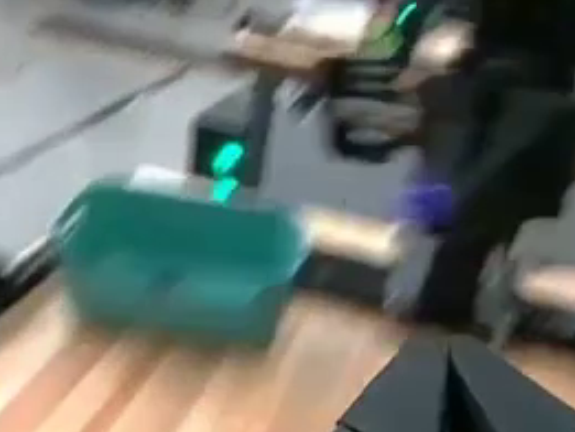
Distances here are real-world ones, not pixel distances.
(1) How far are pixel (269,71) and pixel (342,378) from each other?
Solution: 1220mm
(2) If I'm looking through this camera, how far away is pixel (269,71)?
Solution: 1718mm
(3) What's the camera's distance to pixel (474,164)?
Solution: 283mm
